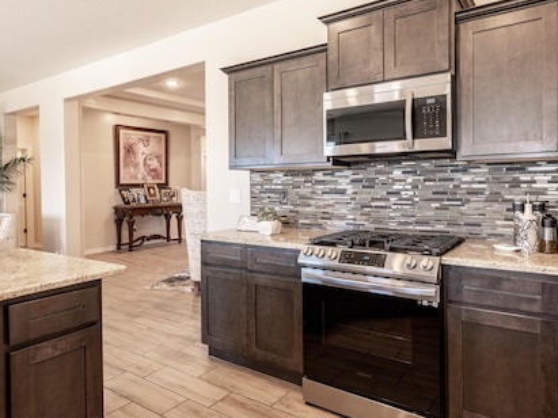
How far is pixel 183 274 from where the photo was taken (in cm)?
540

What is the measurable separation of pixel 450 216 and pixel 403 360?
3.06 feet

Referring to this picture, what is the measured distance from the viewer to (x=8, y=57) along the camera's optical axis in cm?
458

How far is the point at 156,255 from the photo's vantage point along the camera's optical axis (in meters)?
6.80

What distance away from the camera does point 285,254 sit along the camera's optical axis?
2.49 metres

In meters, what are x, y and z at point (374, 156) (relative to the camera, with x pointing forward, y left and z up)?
(2.56, -0.60, 0.34)

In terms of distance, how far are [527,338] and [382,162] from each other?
134 cm

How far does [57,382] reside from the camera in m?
1.60

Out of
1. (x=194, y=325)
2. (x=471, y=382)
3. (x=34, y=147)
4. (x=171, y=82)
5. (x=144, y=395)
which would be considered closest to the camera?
(x=471, y=382)

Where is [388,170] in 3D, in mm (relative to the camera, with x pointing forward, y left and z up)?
(2720, -740, 265)

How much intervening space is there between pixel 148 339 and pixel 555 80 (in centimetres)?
324

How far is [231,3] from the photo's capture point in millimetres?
3230

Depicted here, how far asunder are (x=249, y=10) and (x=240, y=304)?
2405 millimetres

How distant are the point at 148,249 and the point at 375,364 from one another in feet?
19.7

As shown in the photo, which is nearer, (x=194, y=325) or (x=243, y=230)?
(x=243, y=230)

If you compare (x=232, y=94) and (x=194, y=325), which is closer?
(x=232, y=94)

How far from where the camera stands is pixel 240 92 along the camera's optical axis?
3017 millimetres

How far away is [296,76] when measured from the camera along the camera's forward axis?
8.97 ft

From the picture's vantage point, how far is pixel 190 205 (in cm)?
454

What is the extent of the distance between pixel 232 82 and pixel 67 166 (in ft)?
11.3

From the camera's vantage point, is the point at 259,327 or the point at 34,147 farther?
the point at 34,147

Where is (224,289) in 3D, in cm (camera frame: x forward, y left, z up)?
(280, 37, -54)

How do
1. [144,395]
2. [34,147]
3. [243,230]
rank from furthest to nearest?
[34,147], [243,230], [144,395]
